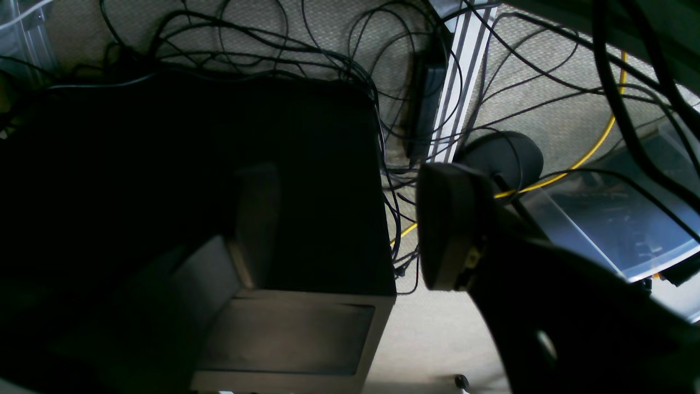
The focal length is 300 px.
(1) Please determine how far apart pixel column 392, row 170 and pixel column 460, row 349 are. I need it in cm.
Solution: 89.0 centimeters
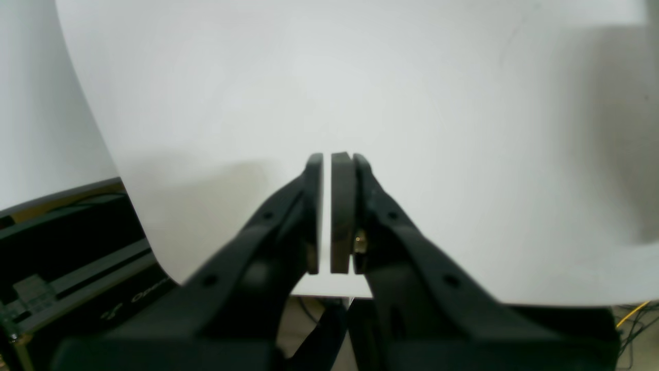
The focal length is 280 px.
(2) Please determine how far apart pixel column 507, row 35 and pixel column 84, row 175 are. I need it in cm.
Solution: 51.4 centimeters
